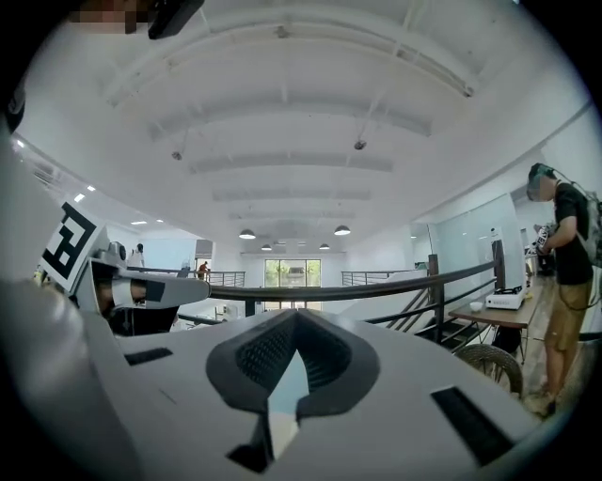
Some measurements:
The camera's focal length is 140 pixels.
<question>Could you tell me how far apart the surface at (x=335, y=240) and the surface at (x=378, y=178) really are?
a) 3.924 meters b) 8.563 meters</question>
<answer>a)</answer>
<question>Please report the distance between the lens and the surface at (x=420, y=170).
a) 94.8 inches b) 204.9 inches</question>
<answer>a)</answer>
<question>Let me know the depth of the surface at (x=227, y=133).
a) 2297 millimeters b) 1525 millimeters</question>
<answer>a)</answer>
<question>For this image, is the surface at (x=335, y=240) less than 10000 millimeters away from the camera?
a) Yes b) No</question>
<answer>a)</answer>
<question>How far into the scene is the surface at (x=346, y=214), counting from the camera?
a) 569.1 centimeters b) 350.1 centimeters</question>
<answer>a)</answer>
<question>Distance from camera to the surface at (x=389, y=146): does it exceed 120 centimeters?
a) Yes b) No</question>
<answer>a)</answer>
